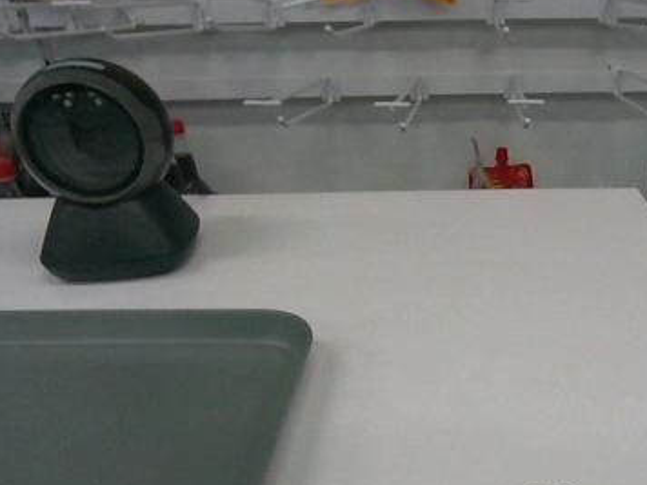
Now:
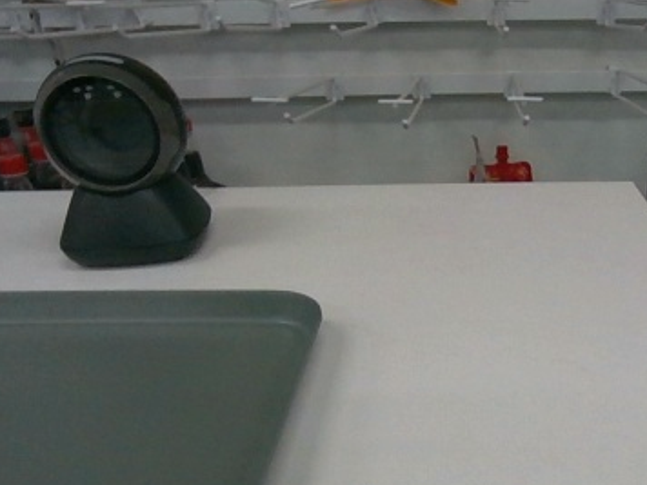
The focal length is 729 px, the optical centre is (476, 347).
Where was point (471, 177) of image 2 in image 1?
[470, 180]
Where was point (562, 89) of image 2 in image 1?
[563, 90]
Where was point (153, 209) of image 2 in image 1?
[138, 221]
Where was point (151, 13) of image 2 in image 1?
[142, 13]
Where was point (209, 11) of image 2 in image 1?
[202, 10]
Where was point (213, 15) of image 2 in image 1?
[205, 14]
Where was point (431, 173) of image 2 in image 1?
[429, 175]
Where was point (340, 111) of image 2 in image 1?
[337, 112]
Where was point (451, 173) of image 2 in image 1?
[450, 175]
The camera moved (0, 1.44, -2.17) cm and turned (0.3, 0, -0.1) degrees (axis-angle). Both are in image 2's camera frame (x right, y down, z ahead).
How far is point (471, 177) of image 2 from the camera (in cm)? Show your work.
Same point in image 1: (470, 180)
Lens distortion: small
Corrected for the turn = (470, 180) rotated by (-0.3, 0, 0.1) degrees = (470, 184)
Parallax in y = 184 - 177 = 7 px, too small to triangulate
Estimated depth ≈ 111.5 cm
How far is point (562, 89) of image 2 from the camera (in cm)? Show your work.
Same point in image 1: (563, 90)
Lens distortion: small
Corrected for the turn = (563, 90) rotated by (-0.3, 0, 0.1) degrees = (563, 94)
Parallax in y = 94 - 89 = 5 px, too small to triangulate
Estimated depth ≈ 108.7 cm
